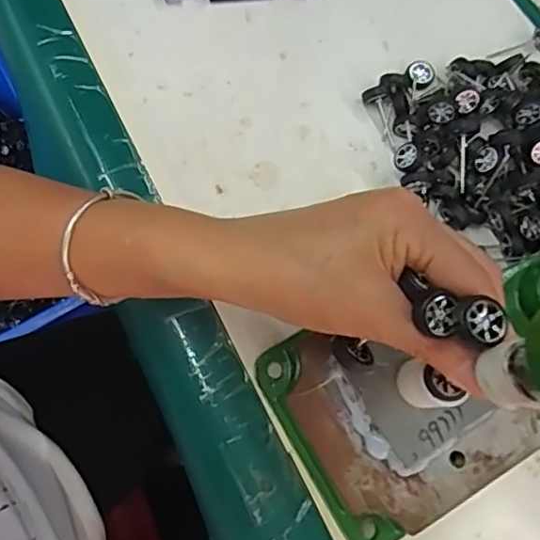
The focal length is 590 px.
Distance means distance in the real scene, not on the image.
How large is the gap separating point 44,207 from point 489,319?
20.6 cm

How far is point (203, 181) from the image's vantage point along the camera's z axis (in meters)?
0.39

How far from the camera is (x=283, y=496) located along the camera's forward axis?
355 millimetres

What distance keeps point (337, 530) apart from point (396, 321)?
0.15 meters

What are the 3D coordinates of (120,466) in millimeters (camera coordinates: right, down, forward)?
(-152, 193, 598)

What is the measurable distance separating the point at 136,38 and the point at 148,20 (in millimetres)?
19

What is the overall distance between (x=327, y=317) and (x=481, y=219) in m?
0.19

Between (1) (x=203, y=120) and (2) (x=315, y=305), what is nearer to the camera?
(2) (x=315, y=305)

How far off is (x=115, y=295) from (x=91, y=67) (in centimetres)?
19.1

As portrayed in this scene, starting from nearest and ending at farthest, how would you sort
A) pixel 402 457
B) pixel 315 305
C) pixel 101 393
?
pixel 315 305, pixel 402 457, pixel 101 393

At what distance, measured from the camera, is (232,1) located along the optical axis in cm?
42.9

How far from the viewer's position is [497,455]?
13.70 inches

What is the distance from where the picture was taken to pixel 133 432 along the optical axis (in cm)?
60.3

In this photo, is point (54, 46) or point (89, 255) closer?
point (89, 255)

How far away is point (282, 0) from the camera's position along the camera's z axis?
0.44 metres

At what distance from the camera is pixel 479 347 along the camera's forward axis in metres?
0.26

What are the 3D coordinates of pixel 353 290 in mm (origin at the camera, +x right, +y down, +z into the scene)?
(33, 7, 254)

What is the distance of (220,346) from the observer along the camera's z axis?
0.37 metres

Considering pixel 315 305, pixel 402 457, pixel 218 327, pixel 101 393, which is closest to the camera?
pixel 315 305

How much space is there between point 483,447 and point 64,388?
0.41 meters

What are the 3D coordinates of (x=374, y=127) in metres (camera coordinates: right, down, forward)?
(0.072, -0.103, 0.423)

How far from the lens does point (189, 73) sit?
0.41 m

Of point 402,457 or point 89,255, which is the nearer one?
point 89,255
